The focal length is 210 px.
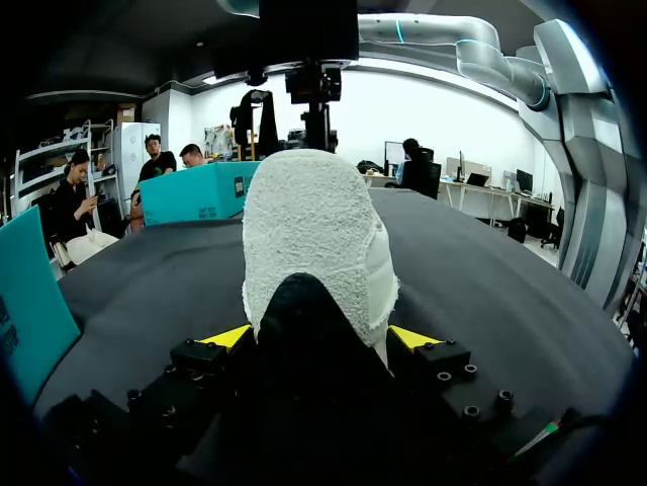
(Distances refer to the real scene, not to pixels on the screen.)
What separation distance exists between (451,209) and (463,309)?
21.31 inches

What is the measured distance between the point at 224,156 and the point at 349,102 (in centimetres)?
216.5

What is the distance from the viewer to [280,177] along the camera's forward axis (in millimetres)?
90

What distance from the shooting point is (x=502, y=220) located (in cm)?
313.8

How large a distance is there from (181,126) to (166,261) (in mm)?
3806

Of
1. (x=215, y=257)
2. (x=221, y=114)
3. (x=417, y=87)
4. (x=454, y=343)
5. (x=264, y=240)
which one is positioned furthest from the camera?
(x=221, y=114)

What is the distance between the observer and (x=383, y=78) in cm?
247.8

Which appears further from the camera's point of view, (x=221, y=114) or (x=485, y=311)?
(x=221, y=114)

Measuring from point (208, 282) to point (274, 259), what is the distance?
0.164 metres

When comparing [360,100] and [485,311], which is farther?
[360,100]

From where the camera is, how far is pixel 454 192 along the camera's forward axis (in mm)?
2776

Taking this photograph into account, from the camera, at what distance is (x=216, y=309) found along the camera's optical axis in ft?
0.560

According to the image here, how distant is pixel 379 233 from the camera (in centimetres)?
9.3

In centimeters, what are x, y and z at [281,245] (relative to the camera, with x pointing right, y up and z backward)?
(-1.7, 0.1, -9.0)

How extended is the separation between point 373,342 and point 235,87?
13.244 ft

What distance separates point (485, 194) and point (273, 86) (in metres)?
4.124

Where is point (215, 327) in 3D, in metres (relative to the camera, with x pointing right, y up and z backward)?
(-0.085, -0.064, -0.149)

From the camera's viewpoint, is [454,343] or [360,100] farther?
[360,100]

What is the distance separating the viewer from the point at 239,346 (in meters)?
0.082

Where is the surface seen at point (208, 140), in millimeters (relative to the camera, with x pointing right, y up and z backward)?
(-1958, 1867, -2984)

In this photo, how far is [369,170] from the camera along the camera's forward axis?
262.6 centimetres

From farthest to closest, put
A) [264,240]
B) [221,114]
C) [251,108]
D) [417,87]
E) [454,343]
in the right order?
[221,114], [417,87], [251,108], [264,240], [454,343]

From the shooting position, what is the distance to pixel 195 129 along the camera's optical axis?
113.56 inches
